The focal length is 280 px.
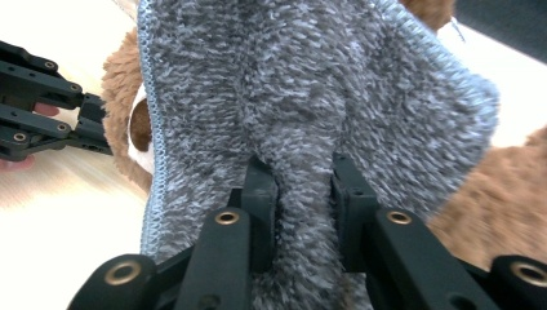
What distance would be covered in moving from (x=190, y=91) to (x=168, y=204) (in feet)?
0.14

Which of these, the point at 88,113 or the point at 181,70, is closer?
the point at 181,70

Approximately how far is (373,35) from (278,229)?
0.07m

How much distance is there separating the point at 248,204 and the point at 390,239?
3.7 centimetres

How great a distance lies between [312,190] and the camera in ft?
0.28

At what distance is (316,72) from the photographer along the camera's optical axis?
9.0 centimetres

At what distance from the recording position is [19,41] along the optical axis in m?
0.28

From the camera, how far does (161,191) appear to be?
0.10 meters

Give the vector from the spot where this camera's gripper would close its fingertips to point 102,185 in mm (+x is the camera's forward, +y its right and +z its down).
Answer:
(109, -144, 18)

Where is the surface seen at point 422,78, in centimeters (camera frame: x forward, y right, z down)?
(9.6, 5.1, -2.6)

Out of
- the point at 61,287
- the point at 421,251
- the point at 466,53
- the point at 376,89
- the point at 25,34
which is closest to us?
the point at 421,251

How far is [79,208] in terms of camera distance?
0.21m

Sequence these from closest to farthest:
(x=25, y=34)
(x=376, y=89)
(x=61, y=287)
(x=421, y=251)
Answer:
(x=421, y=251), (x=376, y=89), (x=61, y=287), (x=25, y=34)

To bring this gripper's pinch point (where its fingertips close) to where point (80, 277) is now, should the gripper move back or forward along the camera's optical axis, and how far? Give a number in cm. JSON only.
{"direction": "forward", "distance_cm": 8.0}

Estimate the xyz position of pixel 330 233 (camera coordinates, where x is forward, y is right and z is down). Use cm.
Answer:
(8.3, 1.7, 2.3)

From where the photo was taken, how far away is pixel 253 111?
93mm

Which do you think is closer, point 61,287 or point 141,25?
point 141,25

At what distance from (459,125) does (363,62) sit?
3.9cm

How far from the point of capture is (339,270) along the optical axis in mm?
81

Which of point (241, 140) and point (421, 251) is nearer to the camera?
point (421, 251)

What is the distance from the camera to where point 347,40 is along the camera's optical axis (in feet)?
0.31

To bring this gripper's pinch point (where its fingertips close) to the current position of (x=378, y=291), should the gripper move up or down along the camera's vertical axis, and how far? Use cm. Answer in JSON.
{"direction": "down", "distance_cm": 2.6}

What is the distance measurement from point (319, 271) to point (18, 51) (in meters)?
0.24

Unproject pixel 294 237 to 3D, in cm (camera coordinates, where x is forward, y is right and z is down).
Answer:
(8.3, 0.6, 2.4)

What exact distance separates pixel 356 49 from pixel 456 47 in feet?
1.06

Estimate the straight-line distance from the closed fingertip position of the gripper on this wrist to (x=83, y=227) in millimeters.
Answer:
183

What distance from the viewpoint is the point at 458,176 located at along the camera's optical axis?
0.309 ft
